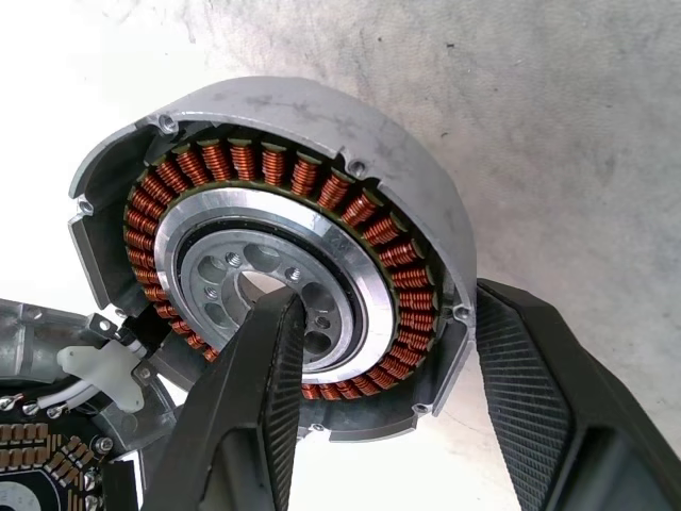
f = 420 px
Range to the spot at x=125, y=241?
The camera is 0.112 m from the spot at x=125, y=241.

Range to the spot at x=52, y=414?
The camera is 0.101 m from the spot at x=52, y=414.

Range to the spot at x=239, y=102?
The camera is 0.077 m from the spot at x=239, y=102.

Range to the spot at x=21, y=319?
The camera is 0.102 m from the spot at x=21, y=319.

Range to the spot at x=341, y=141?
The camera is 0.073 m from the spot at x=341, y=141.

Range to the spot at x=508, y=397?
The camera is 0.078 m from the spot at x=508, y=397.

